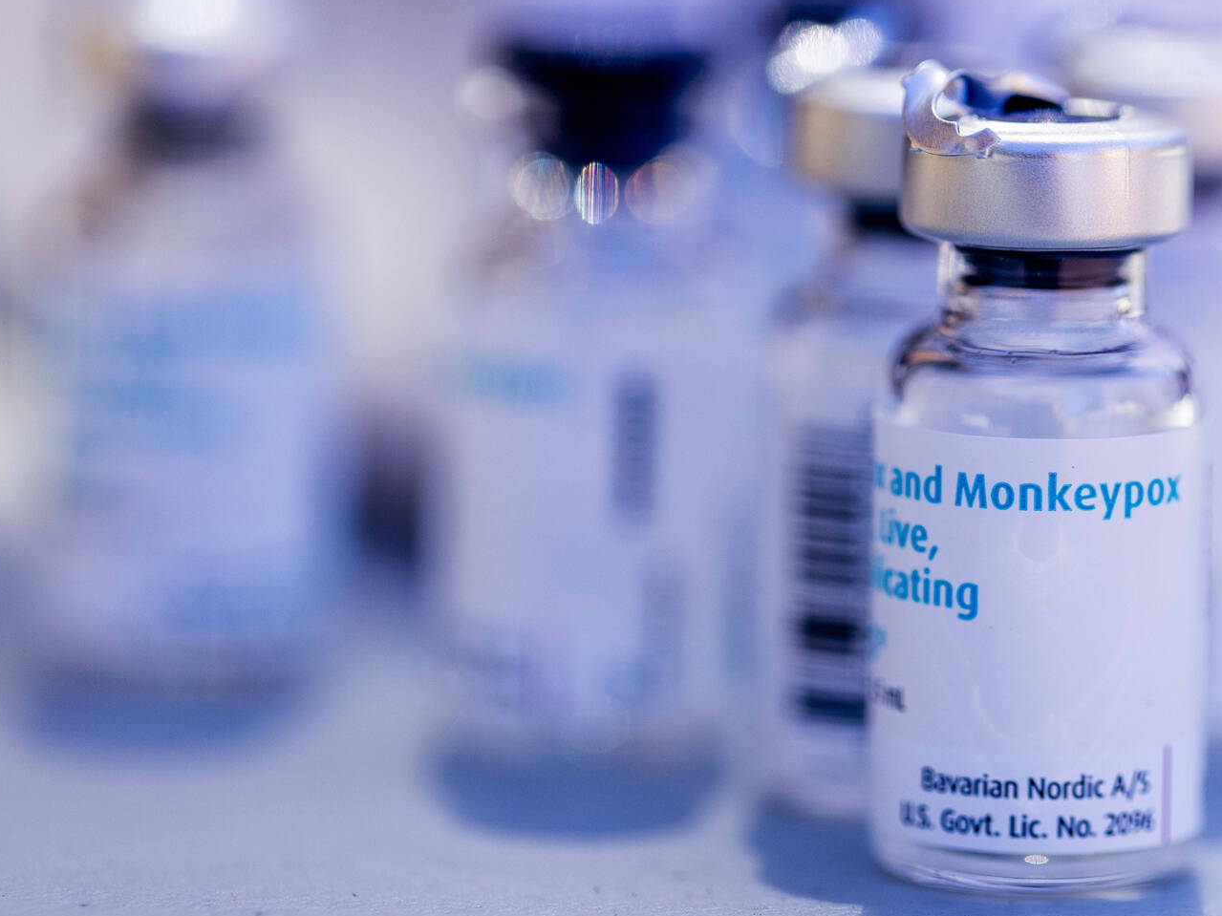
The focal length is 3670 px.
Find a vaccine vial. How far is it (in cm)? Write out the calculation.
Location: (1039, 509)
Opposite edges: (1034, 81), (1039, 891)
Apparent size = √((1039 - 1034)² + (891 - 81)²) = 810 px
Physical size ≈ 3.8 cm
Distance from the camera = focal length · physical size / apparent size = 3670 · 3.8 / 810 = 17.2 cm
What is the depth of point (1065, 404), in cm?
17.3
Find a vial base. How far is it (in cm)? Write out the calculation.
Location: (1030, 873)
Opposite edges: (873, 858), (1183, 869)
Apparent size = √((1183 - 873)² + (869 - 858)²) = 310 px
Physical size ≈ 1.5 cm
Distance from the camera = focal length · physical size / apparent size = 3670 · 1.5 / 310 = 17.8 cm
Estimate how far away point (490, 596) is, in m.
0.20
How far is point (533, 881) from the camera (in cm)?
18.2
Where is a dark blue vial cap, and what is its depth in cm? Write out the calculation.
Location: (603, 85)
Opposite edges: (498, 44), (685, 117)
Apparent size = √((685 - 498)² + (117 - 44)²) = 201 px
Physical size ≈ 1.1 cm
Distance from the camera = focal length · physical size / apparent size = 3670 · 1.1 / 201 = 20.1 cm
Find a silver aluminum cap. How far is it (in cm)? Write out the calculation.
Location: (1038, 167)
Opposite edges: (909, 143), (1190, 195)
Apparent size = √((1190 - 909)² + (195 - 143)²) = 286 px
Physical size ≈ 1.3 cm
Distance from the camera = focal length · physical size / apparent size = 3670 · 1.3 / 286 = 16.7 cm
